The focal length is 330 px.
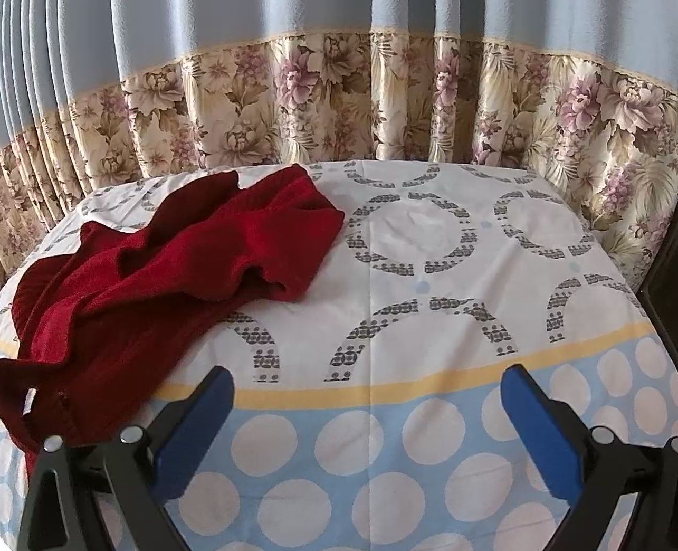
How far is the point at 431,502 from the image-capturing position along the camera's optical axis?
168 millimetres

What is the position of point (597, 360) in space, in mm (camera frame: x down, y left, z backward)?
(81, -238, -223)

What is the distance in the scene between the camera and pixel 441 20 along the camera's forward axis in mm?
451

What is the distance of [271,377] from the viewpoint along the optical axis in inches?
10.01

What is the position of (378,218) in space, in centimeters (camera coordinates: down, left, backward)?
(-7.5, -5.1, -42.0)

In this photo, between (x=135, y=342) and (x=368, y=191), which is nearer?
(x=135, y=342)

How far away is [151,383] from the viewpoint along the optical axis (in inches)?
9.33

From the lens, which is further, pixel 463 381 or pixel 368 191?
pixel 368 191

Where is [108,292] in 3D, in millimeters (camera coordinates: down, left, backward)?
(16, 218, -249)

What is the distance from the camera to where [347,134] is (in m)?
0.744

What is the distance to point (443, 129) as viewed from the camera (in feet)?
1.957

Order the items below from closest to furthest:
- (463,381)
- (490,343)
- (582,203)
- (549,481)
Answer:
1. (549,481)
2. (463,381)
3. (490,343)
4. (582,203)

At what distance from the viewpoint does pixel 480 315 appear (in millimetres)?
283

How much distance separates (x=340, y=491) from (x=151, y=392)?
17.7 centimetres

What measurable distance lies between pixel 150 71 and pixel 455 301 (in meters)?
0.873

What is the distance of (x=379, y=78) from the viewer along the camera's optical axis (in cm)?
55.3

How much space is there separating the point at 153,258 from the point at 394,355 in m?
0.264

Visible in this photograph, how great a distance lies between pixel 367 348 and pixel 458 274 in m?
0.133

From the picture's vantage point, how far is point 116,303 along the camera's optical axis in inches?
9.58

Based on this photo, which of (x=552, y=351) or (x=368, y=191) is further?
(x=368, y=191)

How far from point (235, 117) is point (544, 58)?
715 millimetres

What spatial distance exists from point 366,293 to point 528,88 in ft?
2.052

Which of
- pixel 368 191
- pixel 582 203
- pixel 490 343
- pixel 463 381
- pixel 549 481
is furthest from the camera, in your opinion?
pixel 582 203
